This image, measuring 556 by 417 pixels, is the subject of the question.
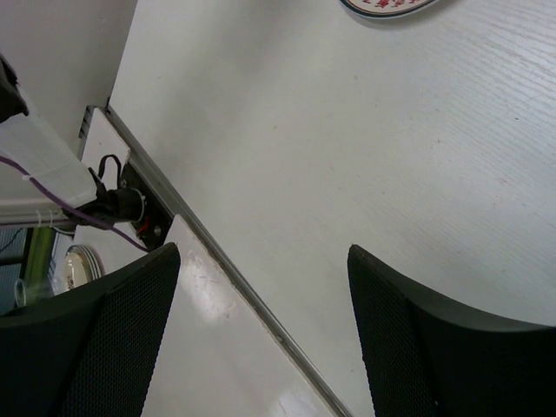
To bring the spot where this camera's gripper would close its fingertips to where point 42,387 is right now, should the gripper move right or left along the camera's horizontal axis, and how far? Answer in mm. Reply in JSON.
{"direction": "left", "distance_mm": 38}

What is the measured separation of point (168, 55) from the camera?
59.5 centimetres

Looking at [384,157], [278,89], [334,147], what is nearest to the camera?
[384,157]

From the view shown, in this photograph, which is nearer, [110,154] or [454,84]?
[454,84]

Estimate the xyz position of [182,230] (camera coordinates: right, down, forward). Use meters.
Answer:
(-0.164, 0.029, 0.581)

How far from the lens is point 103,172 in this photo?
2.457ft

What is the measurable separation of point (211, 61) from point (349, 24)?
0.775ft

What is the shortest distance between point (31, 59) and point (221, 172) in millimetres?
494

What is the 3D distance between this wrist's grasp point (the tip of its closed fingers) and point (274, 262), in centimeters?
31.6

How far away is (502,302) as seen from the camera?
0.295 metres

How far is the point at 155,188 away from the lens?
63.7 centimetres

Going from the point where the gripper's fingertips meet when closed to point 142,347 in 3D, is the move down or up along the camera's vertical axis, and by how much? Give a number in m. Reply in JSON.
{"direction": "down", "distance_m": 0.026}

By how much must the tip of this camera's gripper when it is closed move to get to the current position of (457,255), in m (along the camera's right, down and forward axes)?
(0.174, 0.023, 0.167)

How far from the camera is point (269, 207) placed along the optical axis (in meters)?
0.461

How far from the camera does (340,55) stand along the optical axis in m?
0.383

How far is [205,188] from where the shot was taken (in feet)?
1.795

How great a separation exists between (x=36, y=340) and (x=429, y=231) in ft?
1.085

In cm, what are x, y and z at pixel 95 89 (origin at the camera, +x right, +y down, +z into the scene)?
(-42.4, -28.8, 77.9)

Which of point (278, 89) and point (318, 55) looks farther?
point (278, 89)

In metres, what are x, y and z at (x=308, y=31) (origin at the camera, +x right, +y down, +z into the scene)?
(0.037, -0.220, 0.408)

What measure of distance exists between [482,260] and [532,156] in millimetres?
96

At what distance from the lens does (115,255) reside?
75.6cm

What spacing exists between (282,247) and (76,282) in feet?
2.146

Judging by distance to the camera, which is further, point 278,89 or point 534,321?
point 278,89

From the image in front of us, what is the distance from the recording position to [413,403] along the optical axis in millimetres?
78

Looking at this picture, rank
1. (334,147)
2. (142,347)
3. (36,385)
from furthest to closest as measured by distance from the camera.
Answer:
(334,147)
(142,347)
(36,385)

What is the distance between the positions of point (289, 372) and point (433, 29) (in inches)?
16.71
